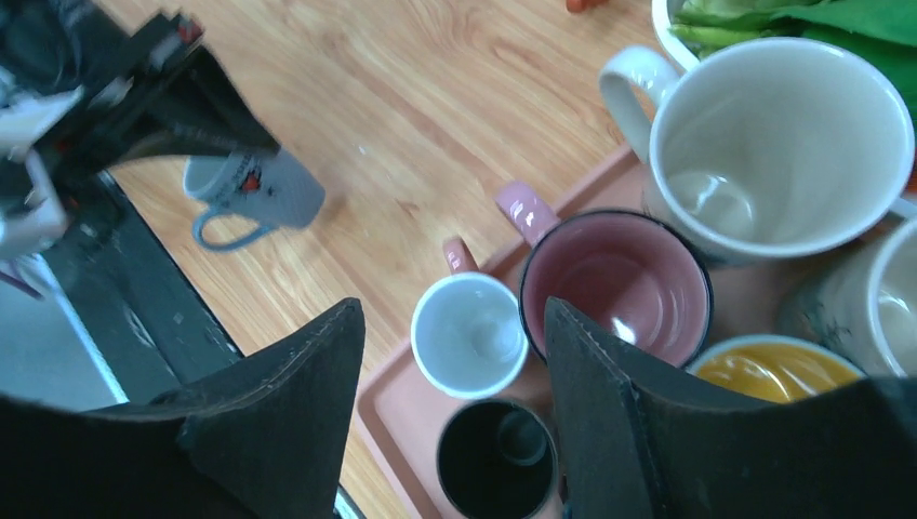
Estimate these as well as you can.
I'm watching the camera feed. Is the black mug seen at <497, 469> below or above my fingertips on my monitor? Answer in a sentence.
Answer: In the picture, the black mug seen at <497, 469> is below the fingertips.
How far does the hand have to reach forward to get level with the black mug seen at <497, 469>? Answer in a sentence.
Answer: The remaining forward travel before the fingers are even with the black mug seen at <497, 469> is 0.7 cm.
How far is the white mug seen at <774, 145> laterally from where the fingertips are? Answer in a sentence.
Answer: Lining my fingers up with the white mug seen at <774, 145> takes a sideways move of 17.9 cm to the right.
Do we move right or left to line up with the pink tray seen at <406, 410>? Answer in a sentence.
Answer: Relative to the gripper, the pink tray is on the left.
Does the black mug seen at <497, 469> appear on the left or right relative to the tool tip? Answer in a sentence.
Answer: Measured against the claw, the black mug seen at <497, 469> lies right.
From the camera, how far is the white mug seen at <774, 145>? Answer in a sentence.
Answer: The scene depth at the white mug seen at <774, 145> is 24.8 cm.
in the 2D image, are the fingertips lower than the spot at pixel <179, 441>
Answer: No.
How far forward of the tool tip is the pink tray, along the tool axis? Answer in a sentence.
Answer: Counting only the direction the gripper points, the pink tray is ahead of the jaw tips by 5.5 cm.
